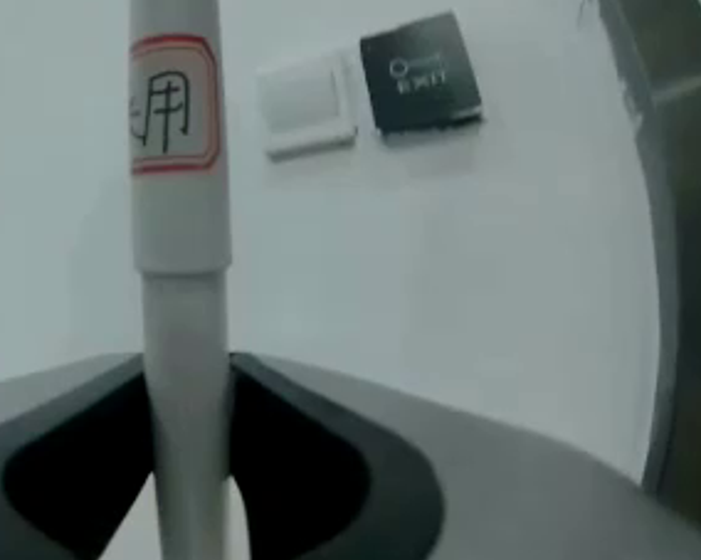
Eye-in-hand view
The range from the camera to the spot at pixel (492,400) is 30.6 cm.
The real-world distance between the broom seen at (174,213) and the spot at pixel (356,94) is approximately 27.5 cm.
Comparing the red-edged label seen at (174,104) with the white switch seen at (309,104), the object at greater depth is the white switch.
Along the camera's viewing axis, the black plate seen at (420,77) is 28.2 cm out.
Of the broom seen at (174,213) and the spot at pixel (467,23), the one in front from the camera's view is the broom seen at (174,213).
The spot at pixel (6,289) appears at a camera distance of 45.2 cm.
